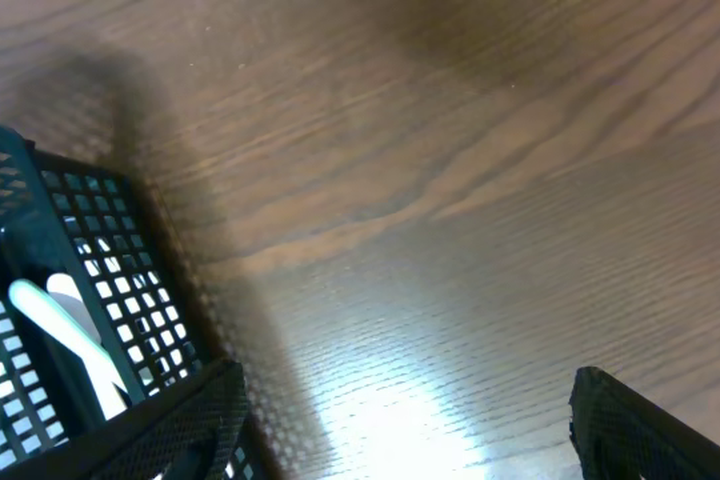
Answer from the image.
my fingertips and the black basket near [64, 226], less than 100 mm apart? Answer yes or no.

No.

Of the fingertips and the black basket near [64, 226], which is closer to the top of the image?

The black basket near [64, 226].

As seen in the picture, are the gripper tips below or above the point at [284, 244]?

Below.

